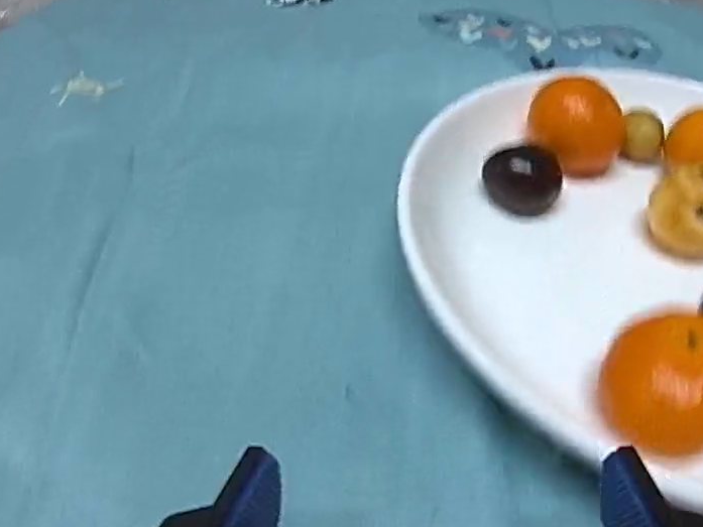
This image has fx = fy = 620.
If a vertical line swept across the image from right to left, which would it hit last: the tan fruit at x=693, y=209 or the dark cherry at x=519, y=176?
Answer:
The dark cherry
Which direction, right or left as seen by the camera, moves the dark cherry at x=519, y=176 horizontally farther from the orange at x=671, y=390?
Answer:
Left
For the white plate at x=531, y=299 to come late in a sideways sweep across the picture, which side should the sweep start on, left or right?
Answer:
Left
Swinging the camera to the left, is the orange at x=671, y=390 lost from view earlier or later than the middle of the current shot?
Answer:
Earlier
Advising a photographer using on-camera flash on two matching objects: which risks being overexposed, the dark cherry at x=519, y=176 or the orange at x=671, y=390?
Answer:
The orange
